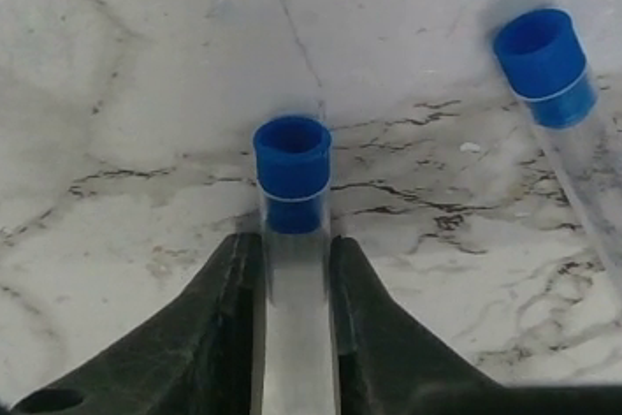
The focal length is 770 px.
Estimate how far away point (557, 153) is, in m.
0.139
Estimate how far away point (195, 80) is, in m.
0.129
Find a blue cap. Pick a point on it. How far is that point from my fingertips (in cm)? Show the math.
Where the fingertips would meet: pixel (297, 251), depth ~ 14.9 cm
Blue cap: pixel (540, 51), depth ~ 11.7 cm
Forward = object depth - fingertip depth = 11.7 - 14.9 = -3.2 cm
Right of the fingertips ~ 3.8 cm
Down from the fingertips ~ -3.5 cm
Distance = sqrt(forward**2 + right**2 + down**2) = sqrt((-3.2)**2 + 3.8**2 + (-3.5)**2) = 6.1 cm
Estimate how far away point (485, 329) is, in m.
0.170
